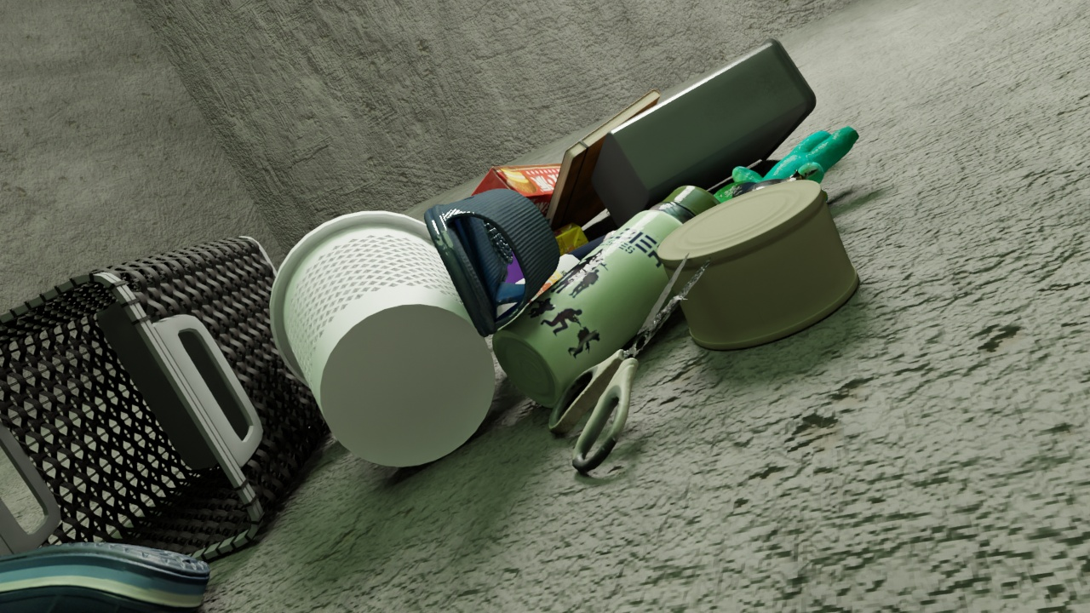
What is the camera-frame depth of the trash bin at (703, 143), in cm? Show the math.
Edge pixels: (597, 195), (804, 78)
Physical span across the view ≈ 28.4 cm
Apparent span = √((804 − 597)² + (195 − 78)²) = 238 px
Focal length ≈ 780 px
Distance = focal length × physical span / apparent span = 780 × 28.4 / 238 = 93.1 cm
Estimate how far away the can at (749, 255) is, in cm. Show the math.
Edge pixels: (681, 307), (842, 242)
Physical span across the view ≈ 12.8 cm
Apparent span = √((842 − 681)² + (307 − 242)²) = 174 px
Distance = focal length × physical span / apparent span = 780 × 12.8 / 174 = 57.4 cm
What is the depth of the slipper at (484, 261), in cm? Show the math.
Edge pixels: (434, 205), (495, 333)
Physical span across the view ≈ 11.5 cm
Apparent span = √((495 − 434)² + (333 − 205)²) = 142 px
Distance = focal length × physical span / apparent span = 780 × 11.5 / 142 = 63.2 cm
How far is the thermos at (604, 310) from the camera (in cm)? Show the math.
Edge pixels: (511, 384), (717, 201)
Physical span across the view ≈ 22.6 cm
Apparent span = √((717 − 511)² + (384 − 201)²) = 276 px
Distance = focal length × physical span / apparent span = 780 × 22.6 / 276 = 63.9 cm
